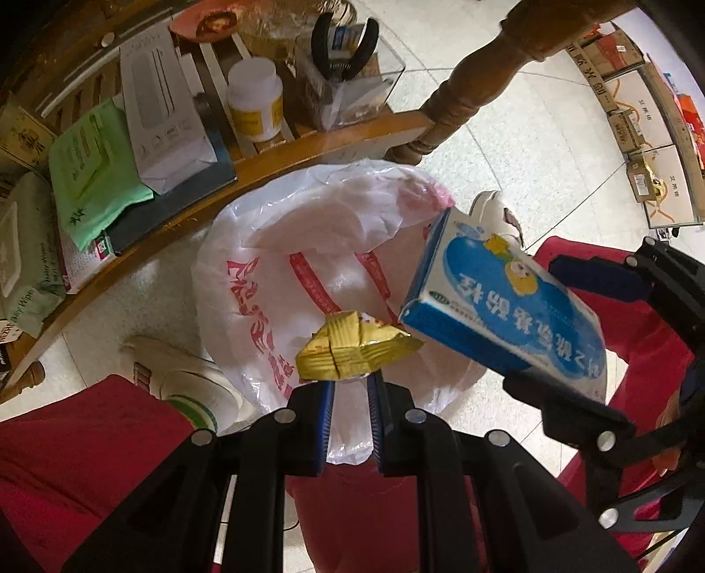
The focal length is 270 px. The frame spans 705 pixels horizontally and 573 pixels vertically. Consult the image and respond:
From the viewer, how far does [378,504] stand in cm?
24.2

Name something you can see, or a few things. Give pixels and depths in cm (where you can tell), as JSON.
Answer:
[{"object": "white plastic bag", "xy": [282, 273], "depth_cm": 34.9}, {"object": "low wooden shelf", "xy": [282, 159], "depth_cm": 23.2}, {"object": "green packet", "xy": [94, 167]}, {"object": "white bottle", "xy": [255, 99], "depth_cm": 16.1}, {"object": "white carton", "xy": [162, 105], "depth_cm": 14.4}, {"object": "crumpled gold wrapper", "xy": [352, 350], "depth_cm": 8.2}]

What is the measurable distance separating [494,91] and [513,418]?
0.671 metres

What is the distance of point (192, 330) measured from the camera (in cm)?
37.6

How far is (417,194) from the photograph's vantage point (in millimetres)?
232

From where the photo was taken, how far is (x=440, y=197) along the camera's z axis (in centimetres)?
21.6

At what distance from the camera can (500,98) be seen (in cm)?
49.8

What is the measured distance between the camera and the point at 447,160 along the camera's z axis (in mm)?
463

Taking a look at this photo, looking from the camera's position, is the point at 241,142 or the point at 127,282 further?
the point at 127,282

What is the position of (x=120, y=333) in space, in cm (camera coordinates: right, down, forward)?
(-39.9, 6.5, 34.1)

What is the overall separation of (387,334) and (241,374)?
14.5 centimetres

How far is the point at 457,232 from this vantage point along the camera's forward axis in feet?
0.329

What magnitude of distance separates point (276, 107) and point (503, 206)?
418 mm

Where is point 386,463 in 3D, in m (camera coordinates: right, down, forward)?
(0.010, 0.046, 0.064)

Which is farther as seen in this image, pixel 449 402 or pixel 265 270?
pixel 265 270

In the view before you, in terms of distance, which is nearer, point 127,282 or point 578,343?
point 578,343

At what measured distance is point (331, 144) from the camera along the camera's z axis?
244 millimetres

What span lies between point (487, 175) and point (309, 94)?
0.451 meters
